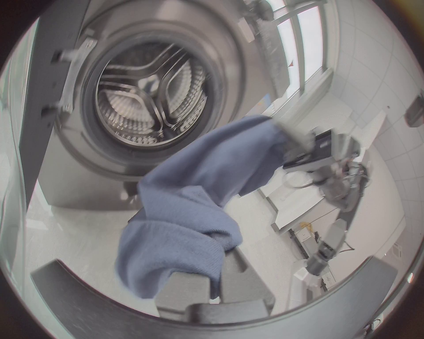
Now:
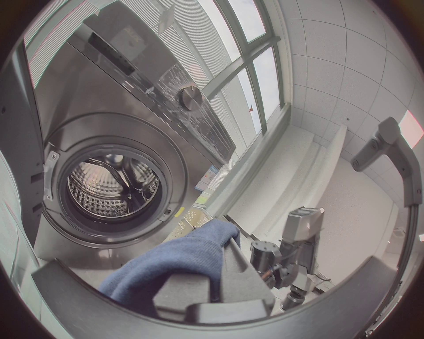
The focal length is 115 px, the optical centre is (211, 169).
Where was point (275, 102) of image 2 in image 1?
[317, 64]
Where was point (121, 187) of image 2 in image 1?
[152, 122]
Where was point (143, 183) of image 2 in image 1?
[177, 119]
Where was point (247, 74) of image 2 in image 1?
[291, 26]
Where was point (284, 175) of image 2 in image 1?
hidden
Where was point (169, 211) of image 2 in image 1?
hidden
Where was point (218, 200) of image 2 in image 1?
hidden
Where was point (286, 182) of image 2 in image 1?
hidden
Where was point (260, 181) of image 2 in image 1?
hidden
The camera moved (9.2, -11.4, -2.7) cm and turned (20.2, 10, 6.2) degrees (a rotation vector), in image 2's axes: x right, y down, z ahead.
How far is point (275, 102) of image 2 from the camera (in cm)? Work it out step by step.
Match in image 1: (317, 64)
Lens distortion: too large to triangulate
Depth by eye ~ 194.2 cm
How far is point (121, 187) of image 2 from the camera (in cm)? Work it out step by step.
Match in image 1: (152, 122)
Lens distortion: too large to triangulate
Depth by eye ~ 50.2 cm
